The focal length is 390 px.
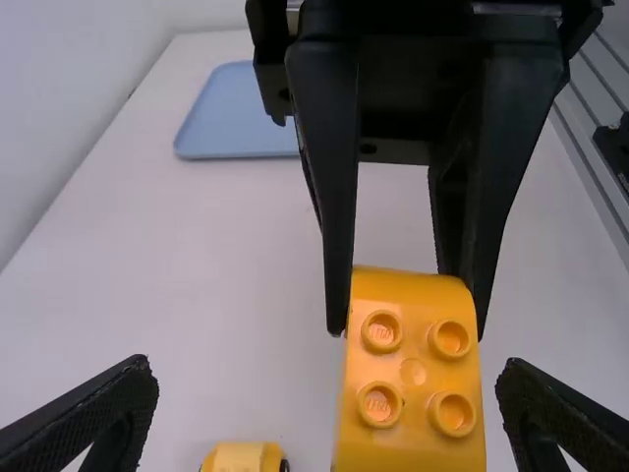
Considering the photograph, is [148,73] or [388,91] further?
[148,73]

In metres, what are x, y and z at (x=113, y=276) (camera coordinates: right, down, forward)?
(-0.227, 0.040, 0.414)

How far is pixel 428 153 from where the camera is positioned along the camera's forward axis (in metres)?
0.146

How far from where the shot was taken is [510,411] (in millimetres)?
89

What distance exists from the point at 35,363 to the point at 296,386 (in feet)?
0.817

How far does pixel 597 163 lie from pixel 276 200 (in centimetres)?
36.9

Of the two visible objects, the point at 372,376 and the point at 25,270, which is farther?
the point at 25,270

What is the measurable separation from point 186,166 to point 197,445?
35.7 centimetres

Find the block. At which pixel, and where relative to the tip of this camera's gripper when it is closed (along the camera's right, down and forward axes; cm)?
(413, 372), offset (2.0, -0.5, -0.9)

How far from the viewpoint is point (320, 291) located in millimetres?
380

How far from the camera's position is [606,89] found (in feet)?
1.605

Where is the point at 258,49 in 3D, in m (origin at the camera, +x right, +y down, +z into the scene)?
(-0.020, -0.059, 0.119)

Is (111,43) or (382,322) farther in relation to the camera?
(111,43)

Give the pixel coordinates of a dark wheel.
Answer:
[284,466]

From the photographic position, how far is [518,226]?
41.0 cm

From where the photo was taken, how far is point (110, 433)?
8.1 centimetres

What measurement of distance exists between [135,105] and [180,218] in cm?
31.1

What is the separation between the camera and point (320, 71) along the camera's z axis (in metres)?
0.097

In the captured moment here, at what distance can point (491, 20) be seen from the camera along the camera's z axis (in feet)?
0.322
